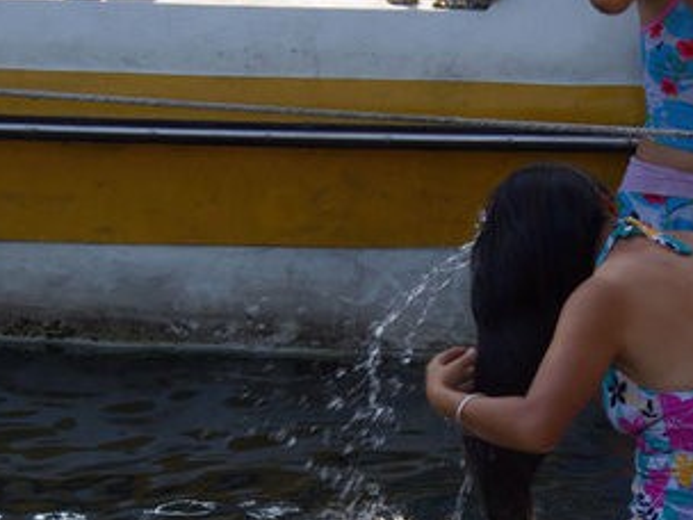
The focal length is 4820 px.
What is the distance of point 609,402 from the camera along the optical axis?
9585 mm

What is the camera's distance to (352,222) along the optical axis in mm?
13839

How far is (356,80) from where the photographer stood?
13.4m

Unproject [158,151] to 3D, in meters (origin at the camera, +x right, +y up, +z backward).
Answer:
(-0.54, 0.31, -13.80)

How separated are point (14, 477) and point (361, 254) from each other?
1.92m

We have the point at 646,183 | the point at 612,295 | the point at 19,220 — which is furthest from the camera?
the point at 19,220

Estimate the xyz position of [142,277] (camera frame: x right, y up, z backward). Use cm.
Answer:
(-60, -5, -1421)

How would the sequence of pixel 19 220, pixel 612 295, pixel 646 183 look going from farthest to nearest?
pixel 19 220
pixel 646 183
pixel 612 295

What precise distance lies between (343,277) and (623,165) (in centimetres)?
98

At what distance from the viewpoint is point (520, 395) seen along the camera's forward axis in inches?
374

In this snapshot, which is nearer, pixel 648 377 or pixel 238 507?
pixel 648 377

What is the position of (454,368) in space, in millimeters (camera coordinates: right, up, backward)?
(217, -217, -9645)

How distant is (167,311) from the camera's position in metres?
14.3

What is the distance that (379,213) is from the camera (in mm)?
13791

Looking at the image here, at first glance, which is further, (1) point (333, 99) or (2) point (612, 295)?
(1) point (333, 99)

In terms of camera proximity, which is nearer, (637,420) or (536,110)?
(637,420)

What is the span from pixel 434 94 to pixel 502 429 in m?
4.31

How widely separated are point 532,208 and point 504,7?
4236 mm

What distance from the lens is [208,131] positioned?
44.5 ft

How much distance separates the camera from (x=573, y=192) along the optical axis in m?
9.30

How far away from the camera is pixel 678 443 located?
30.6ft

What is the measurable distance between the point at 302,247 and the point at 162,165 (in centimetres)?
48

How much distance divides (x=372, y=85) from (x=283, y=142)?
13.9 inches
